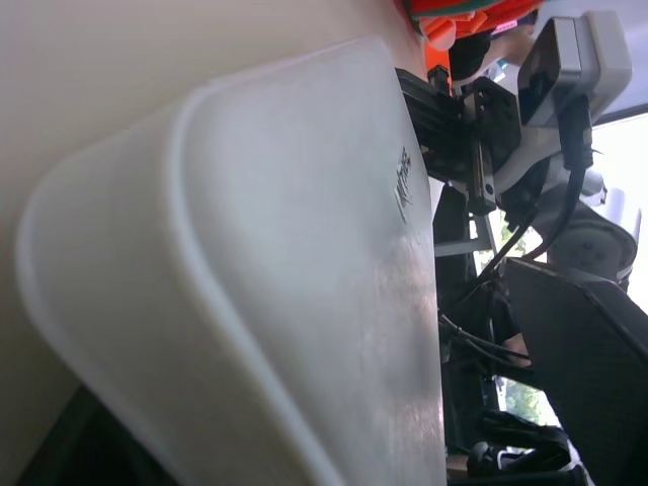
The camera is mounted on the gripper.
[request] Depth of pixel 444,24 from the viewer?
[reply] About 14.9 inches
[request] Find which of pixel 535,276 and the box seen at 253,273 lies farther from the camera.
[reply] Pixel 535,276
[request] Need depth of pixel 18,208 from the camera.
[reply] About 2.7 inches
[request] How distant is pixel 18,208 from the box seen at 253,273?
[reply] About 2.0 inches
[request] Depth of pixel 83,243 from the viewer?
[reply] About 1.9 inches
